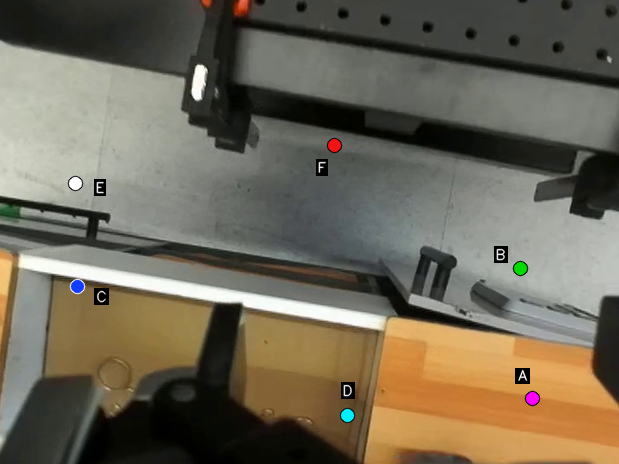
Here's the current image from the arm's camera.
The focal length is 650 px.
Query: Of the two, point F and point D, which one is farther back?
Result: Point F.
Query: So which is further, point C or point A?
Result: Point C.
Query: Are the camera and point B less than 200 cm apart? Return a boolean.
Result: True
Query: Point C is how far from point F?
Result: About 59.7 cm.
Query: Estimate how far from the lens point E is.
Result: About 117.8 cm.
